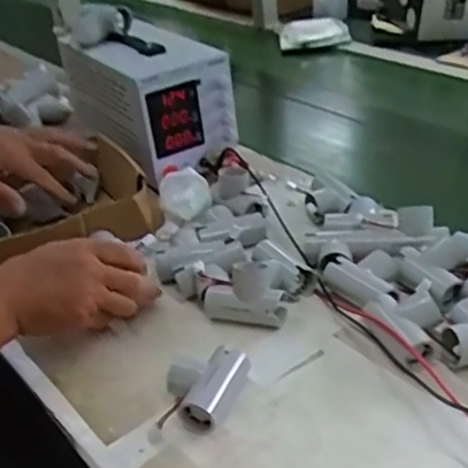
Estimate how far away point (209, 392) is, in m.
0.553
